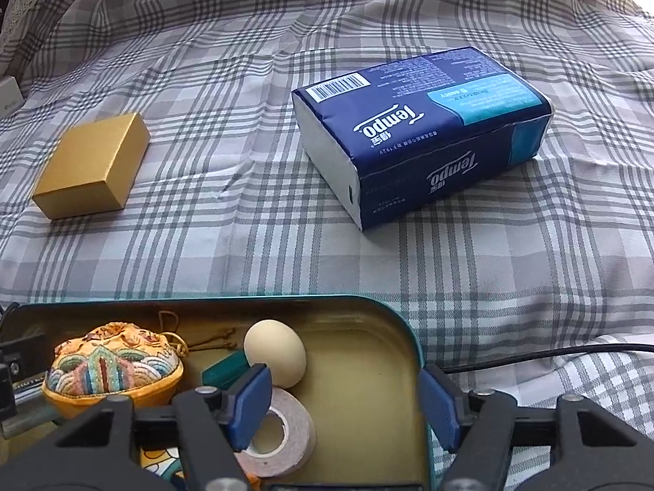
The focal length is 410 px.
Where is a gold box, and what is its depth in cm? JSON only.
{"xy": [90, 174], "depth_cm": 26.7}
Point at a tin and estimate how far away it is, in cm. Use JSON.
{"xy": [395, 329], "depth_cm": 22.3}
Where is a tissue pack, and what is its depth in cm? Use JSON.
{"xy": [424, 133], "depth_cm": 22.9}
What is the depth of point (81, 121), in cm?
36.1
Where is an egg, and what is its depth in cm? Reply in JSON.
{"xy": [278, 351], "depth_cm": 20.7}
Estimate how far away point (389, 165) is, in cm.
22.6
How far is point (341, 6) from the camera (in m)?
0.47
